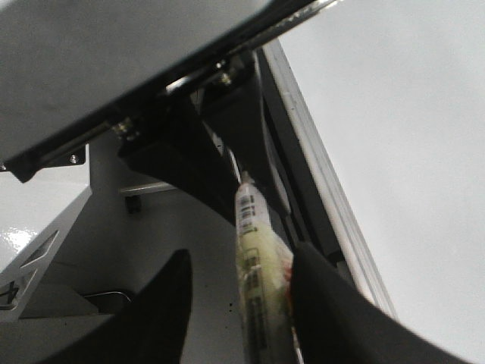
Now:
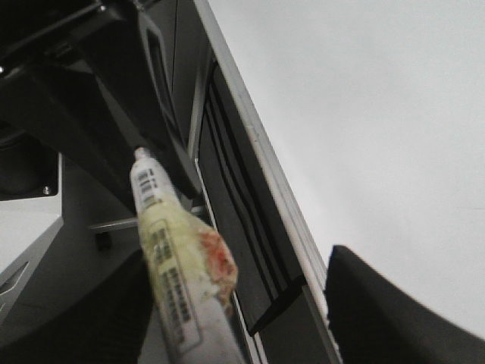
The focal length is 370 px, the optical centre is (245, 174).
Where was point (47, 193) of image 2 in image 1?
[74, 162]
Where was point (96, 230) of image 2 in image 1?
[126, 193]
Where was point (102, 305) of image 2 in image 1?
on the gripper
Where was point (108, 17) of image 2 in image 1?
moved
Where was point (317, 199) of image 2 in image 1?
[361, 174]
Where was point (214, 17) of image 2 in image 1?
out of view
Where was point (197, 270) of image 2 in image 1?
moved
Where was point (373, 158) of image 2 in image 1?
[428, 130]
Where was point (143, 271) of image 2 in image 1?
on the gripper
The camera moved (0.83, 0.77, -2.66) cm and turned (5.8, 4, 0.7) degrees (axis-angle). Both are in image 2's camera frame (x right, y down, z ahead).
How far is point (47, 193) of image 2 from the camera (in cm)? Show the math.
Match in image 1: (74, 162)
Lens distortion: small
Corrected for the turn = (74, 162) rotated by (-5.8, -4, -0.7) degrees = (41, 202)
Parallax in y = 202 − 193 = 9 px, too small to triangulate
Depth by eye ≈ 41.7 cm
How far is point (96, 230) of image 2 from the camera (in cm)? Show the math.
Match in image 1: (126, 193)
Lens distortion: small
Corrected for the turn = (126, 193) rotated by (-5.8, -4, -0.7) degrees = (96, 234)
Parallax in y = 234 − 230 = 4 px, too small to triangulate
Depth by eye ≈ 111.3 cm
